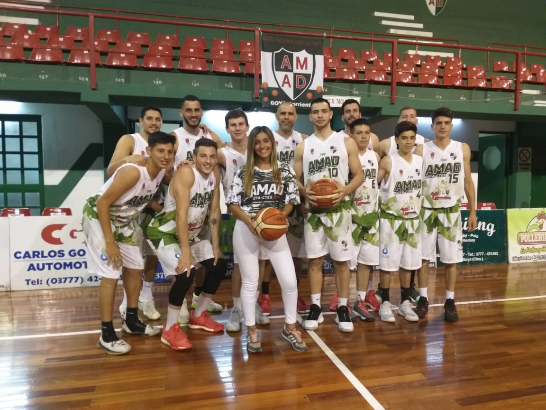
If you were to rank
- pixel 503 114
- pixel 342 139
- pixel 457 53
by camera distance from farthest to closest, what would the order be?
1. pixel 457 53
2. pixel 503 114
3. pixel 342 139

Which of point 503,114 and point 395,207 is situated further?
point 503,114

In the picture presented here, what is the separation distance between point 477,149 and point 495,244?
4339mm

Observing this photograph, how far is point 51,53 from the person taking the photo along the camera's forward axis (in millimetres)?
5922

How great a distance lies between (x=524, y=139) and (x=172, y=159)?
9.80 meters

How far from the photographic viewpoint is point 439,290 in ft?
14.0

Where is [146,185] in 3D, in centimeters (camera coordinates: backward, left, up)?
(-258, 92, 14)

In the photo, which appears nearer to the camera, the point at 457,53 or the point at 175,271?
the point at 175,271

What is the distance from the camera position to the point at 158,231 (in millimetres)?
2736

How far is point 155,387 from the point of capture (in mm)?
2205

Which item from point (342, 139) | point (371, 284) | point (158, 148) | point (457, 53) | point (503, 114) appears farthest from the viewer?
point (457, 53)

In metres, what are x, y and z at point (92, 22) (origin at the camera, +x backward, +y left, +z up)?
(-5.14, 2.60, 2.63)

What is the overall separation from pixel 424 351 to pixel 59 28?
9268mm

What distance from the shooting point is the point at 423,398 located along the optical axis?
209cm

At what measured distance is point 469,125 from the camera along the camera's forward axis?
902 cm

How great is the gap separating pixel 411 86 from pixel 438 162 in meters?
4.45

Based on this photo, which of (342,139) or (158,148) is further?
(342,139)

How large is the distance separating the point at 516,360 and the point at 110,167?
11.1 ft

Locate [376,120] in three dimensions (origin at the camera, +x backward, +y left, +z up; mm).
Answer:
(-7023, -2039, 1666)

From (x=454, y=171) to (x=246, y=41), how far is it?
6049mm

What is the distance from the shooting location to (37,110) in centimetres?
703

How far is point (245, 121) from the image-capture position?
3.04 metres

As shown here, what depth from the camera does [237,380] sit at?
2270mm
